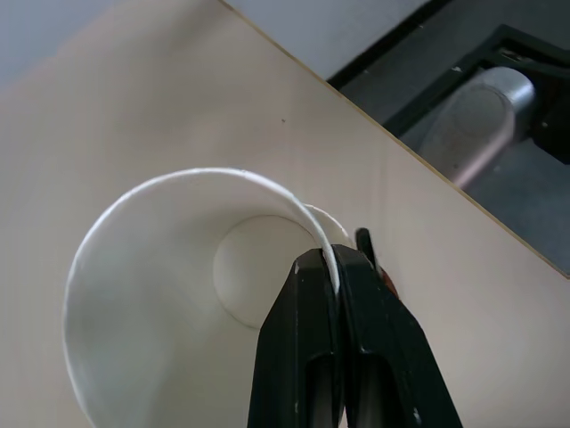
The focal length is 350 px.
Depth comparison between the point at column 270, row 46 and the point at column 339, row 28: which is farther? the point at column 339, row 28
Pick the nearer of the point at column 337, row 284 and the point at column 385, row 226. the point at column 337, row 284
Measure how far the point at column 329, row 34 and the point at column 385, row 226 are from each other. 29.8 inches
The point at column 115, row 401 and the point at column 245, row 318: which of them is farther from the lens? the point at column 245, row 318
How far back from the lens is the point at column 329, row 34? 34.3 inches
